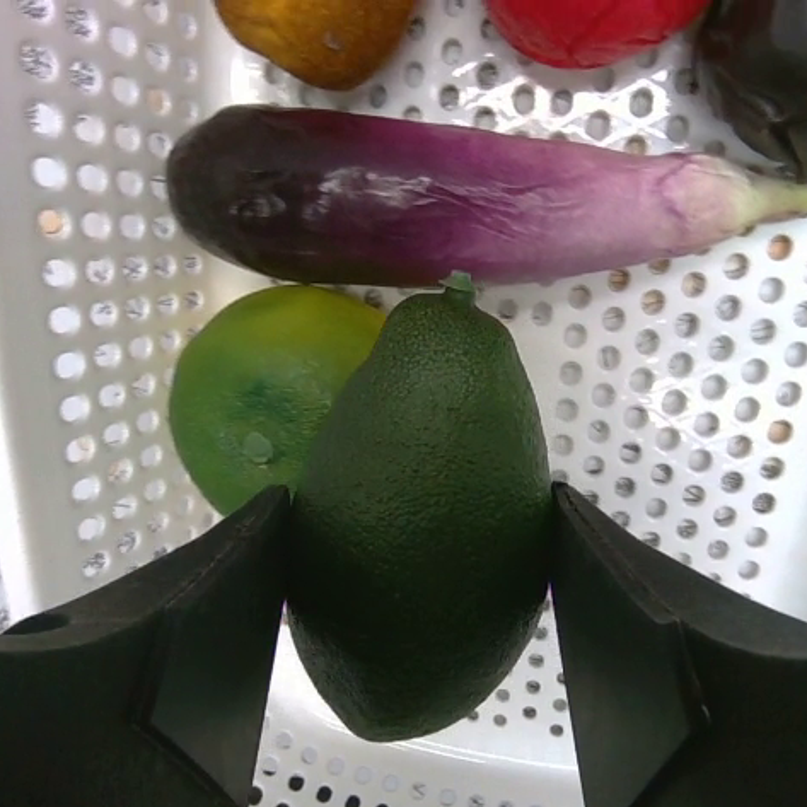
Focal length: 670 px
Can you work out the 3D position of the purple eggplant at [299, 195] relative to the camera? Please use x right, y up, z backward and give the numbers in mm.
Answer:
(-31, 55, -165)
